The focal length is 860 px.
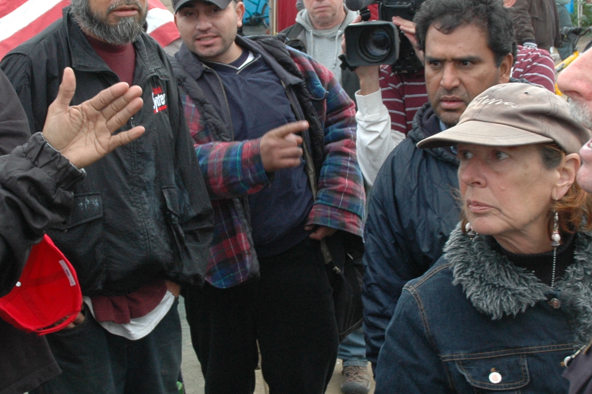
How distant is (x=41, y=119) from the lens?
2.81 metres

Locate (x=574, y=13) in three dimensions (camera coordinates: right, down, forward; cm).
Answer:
(571, -377, 1801)

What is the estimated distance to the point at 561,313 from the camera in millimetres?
1984

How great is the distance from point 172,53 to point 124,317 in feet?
6.60

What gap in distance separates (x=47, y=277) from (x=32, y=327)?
0.55 ft

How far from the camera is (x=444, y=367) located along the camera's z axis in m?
1.96

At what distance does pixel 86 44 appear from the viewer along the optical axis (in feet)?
9.37

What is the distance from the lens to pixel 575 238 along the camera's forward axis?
209 cm

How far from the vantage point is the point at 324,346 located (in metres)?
3.41

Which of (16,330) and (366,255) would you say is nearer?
(16,330)

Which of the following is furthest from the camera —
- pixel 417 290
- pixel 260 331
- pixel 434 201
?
pixel 260 331

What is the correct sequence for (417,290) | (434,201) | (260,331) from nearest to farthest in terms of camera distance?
(417,290)
(434,201)
(260,331)

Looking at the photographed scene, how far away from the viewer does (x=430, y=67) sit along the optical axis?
9.61ft

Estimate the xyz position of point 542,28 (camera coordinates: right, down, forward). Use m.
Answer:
(2.26, -1.54, 8.02)

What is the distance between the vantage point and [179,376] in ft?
10.2

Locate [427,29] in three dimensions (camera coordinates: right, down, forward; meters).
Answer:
(0.45, -0.58, 2.99)

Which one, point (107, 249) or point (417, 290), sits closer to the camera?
point (417, 290)

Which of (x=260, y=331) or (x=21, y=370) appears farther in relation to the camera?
(x=260, y=331)

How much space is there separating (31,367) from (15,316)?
160 mm

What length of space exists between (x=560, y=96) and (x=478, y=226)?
2.35 feet

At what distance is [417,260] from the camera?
2721 mm

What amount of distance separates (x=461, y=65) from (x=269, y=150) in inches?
28.3

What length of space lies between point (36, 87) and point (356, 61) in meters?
1.21
